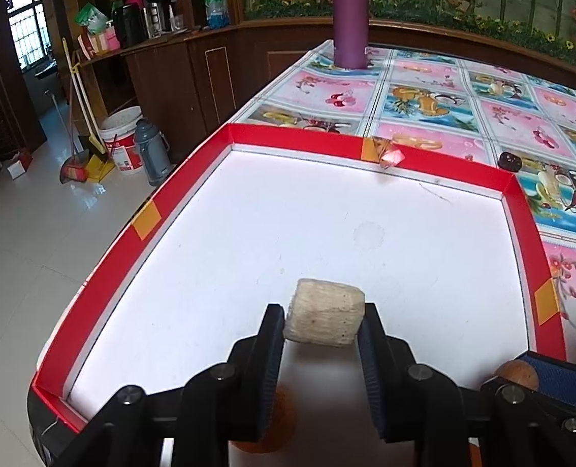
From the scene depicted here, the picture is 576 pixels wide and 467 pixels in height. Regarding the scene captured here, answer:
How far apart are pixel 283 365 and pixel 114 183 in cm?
189.0

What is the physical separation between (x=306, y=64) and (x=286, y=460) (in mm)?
536

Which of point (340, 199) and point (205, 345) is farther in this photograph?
point (340, 199)

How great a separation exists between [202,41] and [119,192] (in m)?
0.942

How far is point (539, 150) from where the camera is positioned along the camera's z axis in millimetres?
279

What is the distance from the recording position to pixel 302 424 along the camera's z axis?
0.124 m

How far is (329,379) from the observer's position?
0.140 meters

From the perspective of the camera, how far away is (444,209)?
0.714ft

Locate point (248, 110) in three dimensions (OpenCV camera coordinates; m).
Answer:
(-0.049, -0.145, 0.349)

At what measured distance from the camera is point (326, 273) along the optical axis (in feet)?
0.608

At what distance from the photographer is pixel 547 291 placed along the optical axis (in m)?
0.133

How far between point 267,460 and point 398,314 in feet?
0.341

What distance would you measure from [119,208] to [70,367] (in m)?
1.575

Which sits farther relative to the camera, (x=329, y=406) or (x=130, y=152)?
(x=130, y=152)

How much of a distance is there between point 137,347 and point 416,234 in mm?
193

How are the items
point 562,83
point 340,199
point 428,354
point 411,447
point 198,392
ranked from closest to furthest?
point 198,392, point 411,447, point 428,354, point 340,199, point 562,83

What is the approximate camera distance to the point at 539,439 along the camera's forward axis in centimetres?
4.2

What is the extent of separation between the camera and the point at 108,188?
1.645 metres

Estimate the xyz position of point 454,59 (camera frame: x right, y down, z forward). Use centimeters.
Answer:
(33.7, -37.0, 51.0)

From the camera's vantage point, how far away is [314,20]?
108.2cm

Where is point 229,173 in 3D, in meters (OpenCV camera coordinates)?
(-0.050, -0.052, 0.263)

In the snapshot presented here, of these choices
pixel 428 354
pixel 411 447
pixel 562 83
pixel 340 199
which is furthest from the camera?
pixel 562 83
